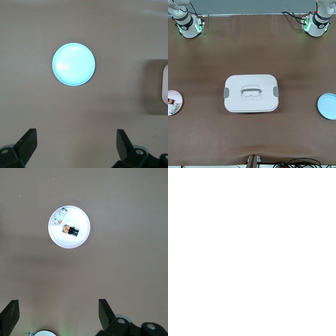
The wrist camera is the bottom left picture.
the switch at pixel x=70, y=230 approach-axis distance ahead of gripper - 17.1 inches.
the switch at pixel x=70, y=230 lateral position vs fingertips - 1.1 inches to the right.
